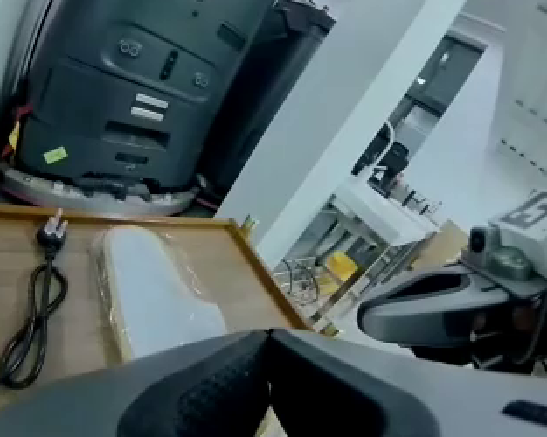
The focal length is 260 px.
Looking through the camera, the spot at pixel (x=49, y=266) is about 8.5in away.
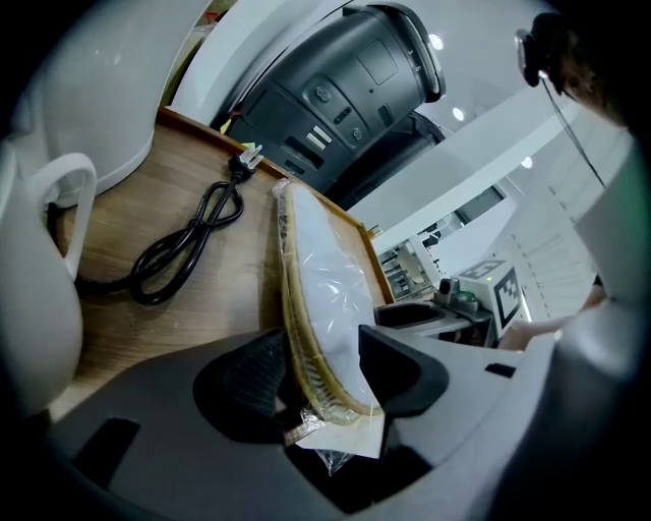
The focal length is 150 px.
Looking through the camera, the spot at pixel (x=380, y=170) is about 34.3in away.
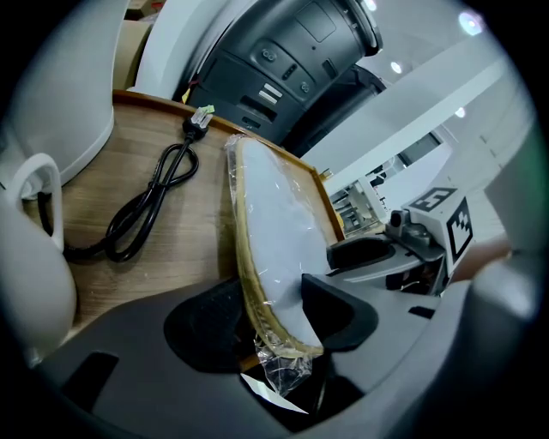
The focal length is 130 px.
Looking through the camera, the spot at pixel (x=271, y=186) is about 5.2in away.
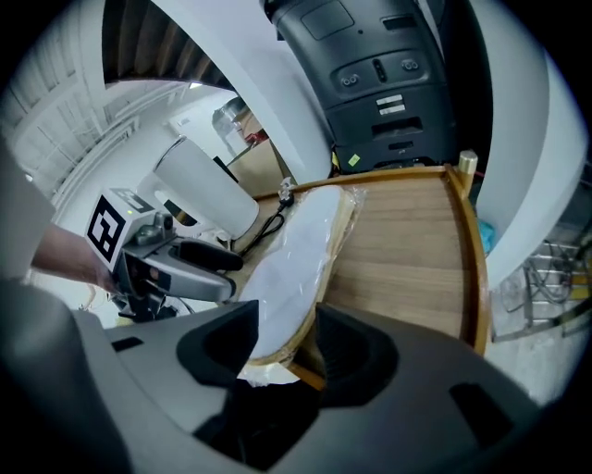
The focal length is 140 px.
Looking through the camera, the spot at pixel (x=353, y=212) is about 7.6in away.
